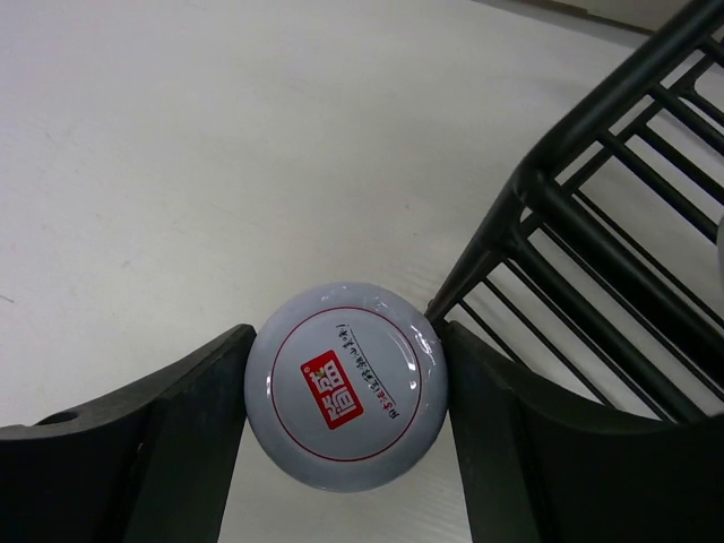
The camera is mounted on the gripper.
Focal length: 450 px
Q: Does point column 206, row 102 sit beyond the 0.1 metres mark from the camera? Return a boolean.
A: true
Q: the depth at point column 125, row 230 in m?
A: 0.250 metres
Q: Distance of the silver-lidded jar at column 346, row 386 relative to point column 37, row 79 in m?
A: 0.295 metres
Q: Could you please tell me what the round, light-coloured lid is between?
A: The two black gripper fingers
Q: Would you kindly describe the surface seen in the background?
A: It is a plain, smooth, whitish surface with a few small marks.
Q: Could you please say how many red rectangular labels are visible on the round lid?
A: One
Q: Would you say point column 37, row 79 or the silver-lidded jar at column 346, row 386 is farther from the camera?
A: point column 37, row 79
